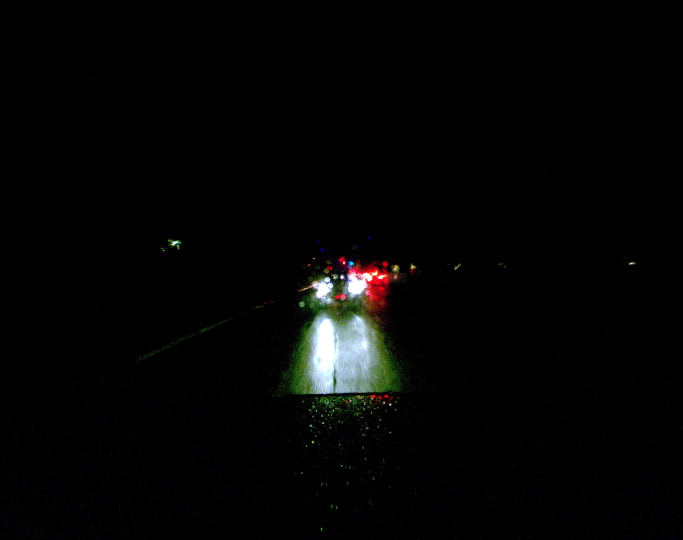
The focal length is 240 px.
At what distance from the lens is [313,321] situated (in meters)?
8.38

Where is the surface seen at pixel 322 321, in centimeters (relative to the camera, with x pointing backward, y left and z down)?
(-828, 69, 169)

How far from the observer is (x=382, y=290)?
1996 centimetres

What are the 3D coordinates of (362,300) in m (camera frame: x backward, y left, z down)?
(-14.05, -1.16, 1.60)

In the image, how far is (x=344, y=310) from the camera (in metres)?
10.5

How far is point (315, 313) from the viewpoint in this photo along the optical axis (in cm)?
1016

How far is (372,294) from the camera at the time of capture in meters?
17.0

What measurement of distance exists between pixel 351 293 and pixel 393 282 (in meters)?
20.7

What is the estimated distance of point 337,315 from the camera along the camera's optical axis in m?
9.50

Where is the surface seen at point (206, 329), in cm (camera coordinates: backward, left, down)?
(-723, 410, 173)

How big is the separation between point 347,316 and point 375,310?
1629 mm

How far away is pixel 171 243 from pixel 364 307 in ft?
111

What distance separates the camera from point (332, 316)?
9338 millimetres

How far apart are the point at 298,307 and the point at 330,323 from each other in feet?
13.9

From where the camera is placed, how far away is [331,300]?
34.9ft

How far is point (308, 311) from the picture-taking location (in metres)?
10.6
